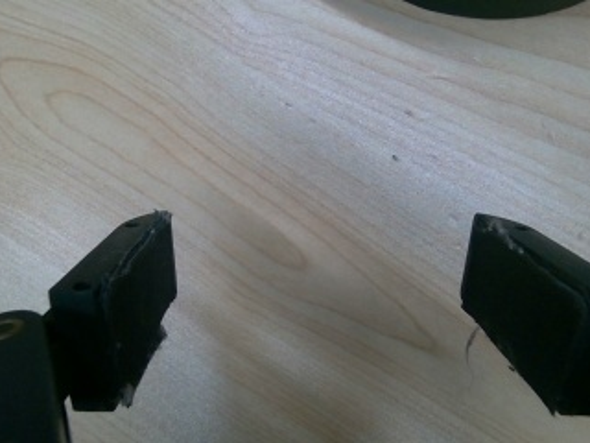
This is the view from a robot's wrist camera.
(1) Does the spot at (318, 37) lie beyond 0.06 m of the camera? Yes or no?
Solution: yes
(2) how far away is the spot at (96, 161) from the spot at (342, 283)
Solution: 0.091 m
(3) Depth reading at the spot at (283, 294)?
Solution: 0.129 m
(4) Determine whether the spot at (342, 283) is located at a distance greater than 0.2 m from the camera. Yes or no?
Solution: no
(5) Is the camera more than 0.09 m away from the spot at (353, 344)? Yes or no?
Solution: yes
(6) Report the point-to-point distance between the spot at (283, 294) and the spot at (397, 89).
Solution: 0.078 m
